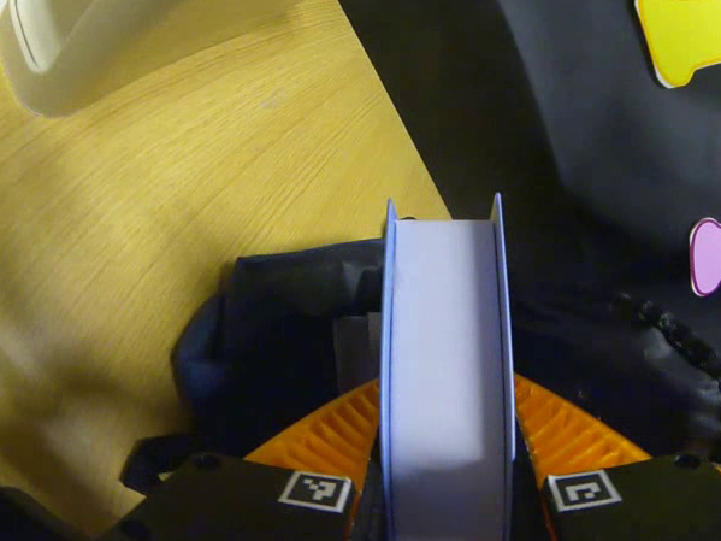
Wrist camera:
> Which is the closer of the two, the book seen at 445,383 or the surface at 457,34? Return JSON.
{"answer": "book seen at 445,383"}
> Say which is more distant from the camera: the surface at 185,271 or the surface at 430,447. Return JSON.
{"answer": "surface at 185,271"}
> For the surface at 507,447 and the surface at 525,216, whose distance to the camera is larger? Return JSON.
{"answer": "surface at 525,216"}
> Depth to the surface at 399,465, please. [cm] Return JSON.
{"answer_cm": 10.2}
